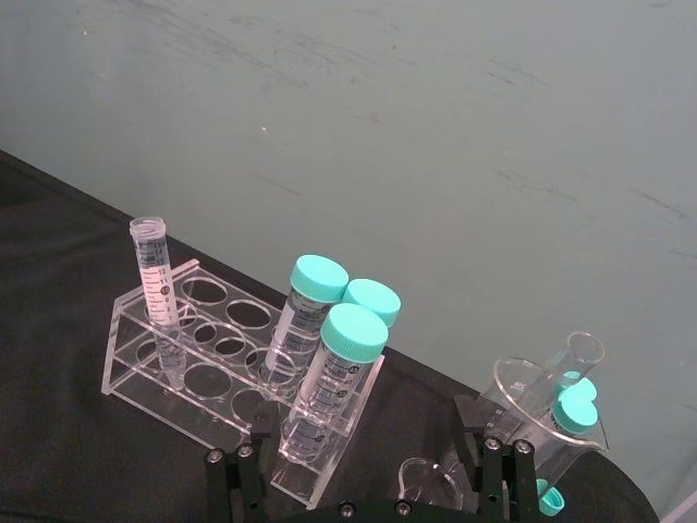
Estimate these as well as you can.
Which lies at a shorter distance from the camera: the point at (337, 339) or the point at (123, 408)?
point at (337, 339)
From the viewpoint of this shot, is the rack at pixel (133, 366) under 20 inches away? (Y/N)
Y
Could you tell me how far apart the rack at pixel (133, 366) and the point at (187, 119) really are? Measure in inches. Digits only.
25.0
